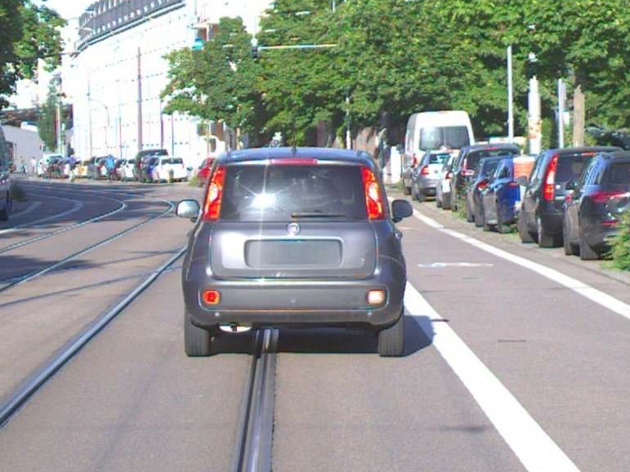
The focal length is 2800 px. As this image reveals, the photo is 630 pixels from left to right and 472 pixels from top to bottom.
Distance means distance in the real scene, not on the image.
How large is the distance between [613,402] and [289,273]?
3085 millimetres

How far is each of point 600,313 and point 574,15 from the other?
70.4 feet

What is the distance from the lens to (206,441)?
1460 centimetres

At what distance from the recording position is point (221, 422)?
15652 millimetres

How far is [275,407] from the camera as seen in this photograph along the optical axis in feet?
56.2

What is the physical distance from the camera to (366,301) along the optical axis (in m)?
19.2

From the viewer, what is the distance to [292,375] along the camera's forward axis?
61.2ft

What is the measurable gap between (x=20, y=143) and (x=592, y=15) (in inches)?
1016

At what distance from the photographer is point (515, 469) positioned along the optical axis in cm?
1350

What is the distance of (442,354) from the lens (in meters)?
20.9

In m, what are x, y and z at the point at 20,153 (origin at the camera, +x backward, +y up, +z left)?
(-69.60, 2.06, 7.32)

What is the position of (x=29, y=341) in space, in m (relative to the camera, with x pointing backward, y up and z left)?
(-22.55, -0.85, 2.30)

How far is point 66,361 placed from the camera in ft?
67.1

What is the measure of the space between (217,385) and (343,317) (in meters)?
1.57

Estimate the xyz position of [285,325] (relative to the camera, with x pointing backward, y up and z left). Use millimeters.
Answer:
(-19418, -616, 201)

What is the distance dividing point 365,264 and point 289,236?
56cm

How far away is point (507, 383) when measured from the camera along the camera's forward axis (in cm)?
1848
